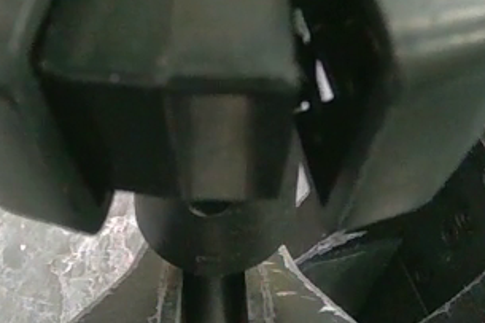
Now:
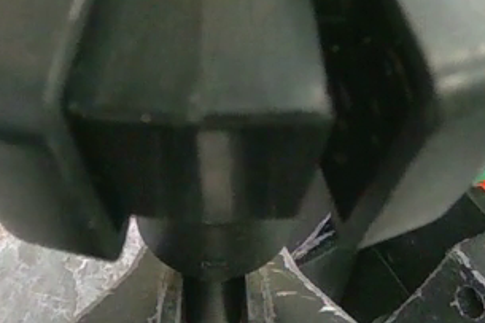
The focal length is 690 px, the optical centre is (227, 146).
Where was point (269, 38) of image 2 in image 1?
moved
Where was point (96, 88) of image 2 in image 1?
moved
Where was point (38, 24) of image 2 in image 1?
moved
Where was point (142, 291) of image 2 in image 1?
on the gripper
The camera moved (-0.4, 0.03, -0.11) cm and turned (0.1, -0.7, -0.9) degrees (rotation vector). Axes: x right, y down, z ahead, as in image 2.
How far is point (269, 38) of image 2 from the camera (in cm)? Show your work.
In image 1: it moved, so can't triangulate
Depth ≈ 5.2 cm
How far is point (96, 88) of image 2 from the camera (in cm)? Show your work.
In image 1: it moved, so can't triangulate
Depth ≈ 4.9 cm
